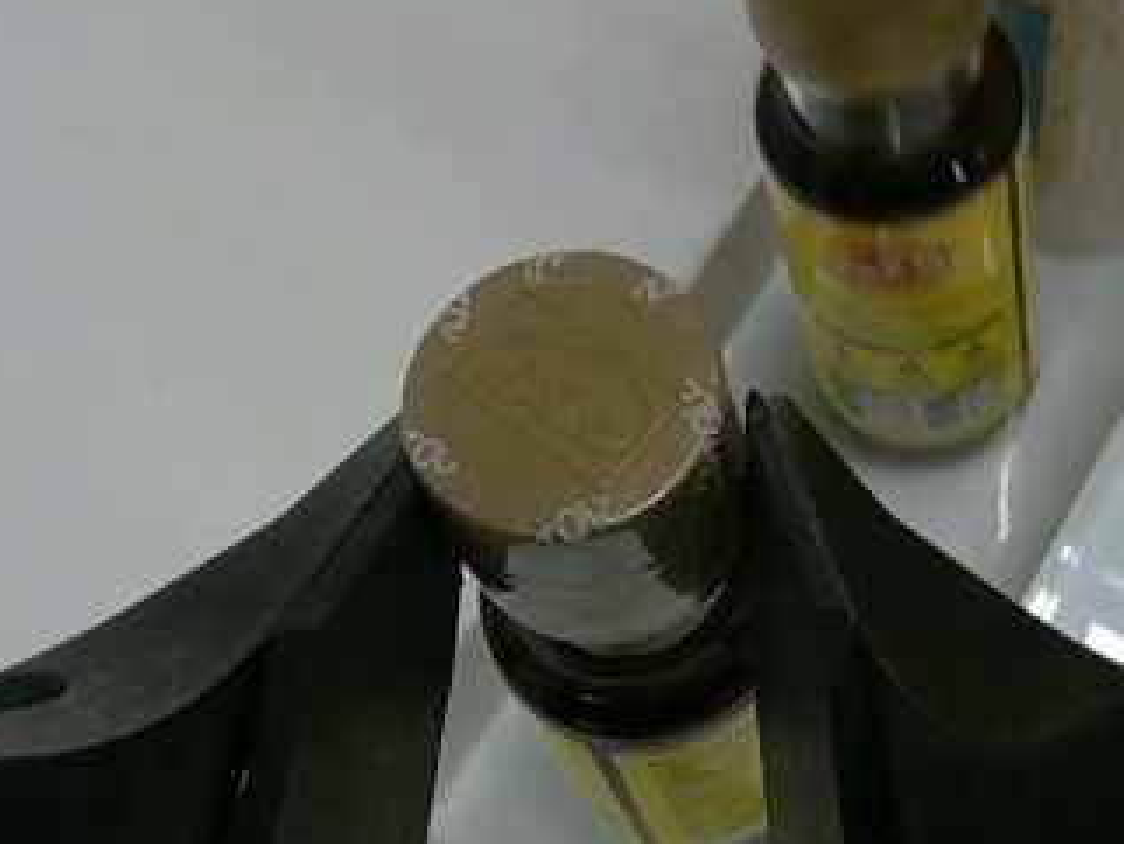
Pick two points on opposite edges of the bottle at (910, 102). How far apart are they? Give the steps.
Physical size ≈ 3.5 cm
Edges: (759, 123), (1022, 88)
Size in pixels = √((1022 - 759)² + (123 - 88)²) = 265 px
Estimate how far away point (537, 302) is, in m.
0.124
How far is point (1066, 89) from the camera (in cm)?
22.2
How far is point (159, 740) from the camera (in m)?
0.063
